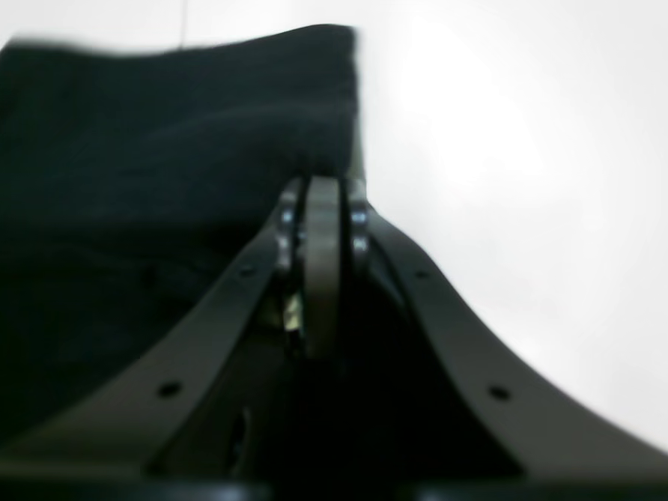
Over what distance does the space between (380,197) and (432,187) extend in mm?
25

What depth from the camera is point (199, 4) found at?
0.665 ft

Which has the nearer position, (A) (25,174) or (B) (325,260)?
(B) (325,260)

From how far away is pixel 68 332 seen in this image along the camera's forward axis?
0.599 feet

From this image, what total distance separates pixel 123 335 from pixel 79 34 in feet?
0.50

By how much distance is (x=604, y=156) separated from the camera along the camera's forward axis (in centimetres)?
18.9

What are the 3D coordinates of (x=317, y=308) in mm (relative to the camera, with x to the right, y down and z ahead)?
(-4, 13, 96)

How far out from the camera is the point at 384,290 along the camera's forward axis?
3.42 inches

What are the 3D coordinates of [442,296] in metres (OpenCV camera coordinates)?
(0.020, 0.009, 0.078)

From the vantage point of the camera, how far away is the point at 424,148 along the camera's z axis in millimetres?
195

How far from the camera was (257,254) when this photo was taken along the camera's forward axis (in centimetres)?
9.2

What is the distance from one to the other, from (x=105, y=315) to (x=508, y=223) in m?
0.19

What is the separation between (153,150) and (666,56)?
0.790ft

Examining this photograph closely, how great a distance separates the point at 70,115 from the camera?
19.0 cm

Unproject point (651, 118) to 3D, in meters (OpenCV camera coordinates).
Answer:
(0.147, -0.061, 0.188)

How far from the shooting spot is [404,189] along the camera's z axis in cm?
19.5

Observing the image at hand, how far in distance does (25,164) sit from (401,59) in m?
0.18

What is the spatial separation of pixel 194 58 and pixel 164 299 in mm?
112

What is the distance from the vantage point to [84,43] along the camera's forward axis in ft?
0.66

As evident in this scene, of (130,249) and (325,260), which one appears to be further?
(130,249)
